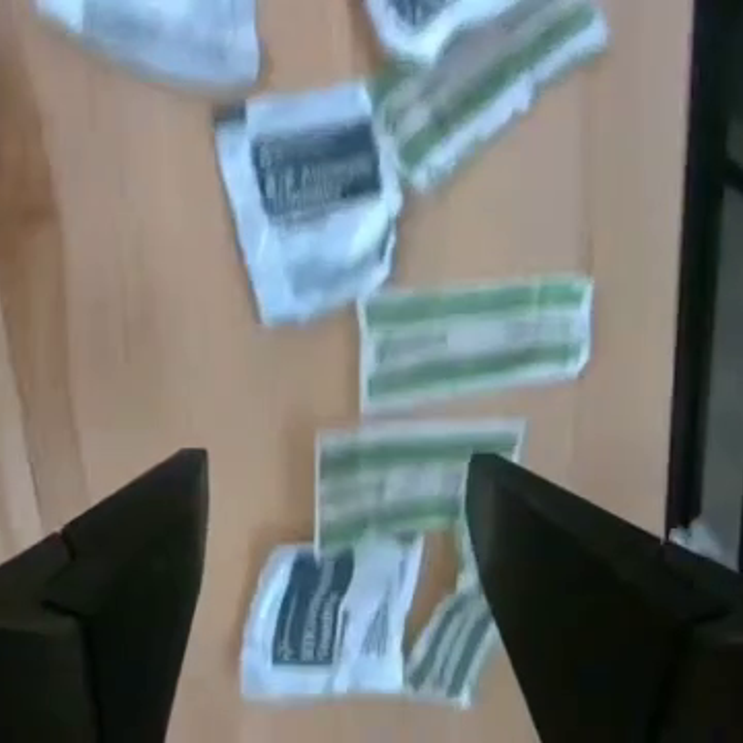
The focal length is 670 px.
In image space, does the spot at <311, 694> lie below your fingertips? Yes.
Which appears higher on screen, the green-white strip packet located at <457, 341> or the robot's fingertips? In the image, the green-white strip packet located at <457, 341> appears higher than the robot's fingertips.
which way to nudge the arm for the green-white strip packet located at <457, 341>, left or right Right for the green-white strip packet located at <457, 341>.
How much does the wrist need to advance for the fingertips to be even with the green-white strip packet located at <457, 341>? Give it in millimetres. 98 mm ahead.
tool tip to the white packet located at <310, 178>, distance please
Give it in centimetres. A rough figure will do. It measures 9 cm.
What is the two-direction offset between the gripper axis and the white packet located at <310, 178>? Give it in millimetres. It's 4 mm left and 45 mm up.
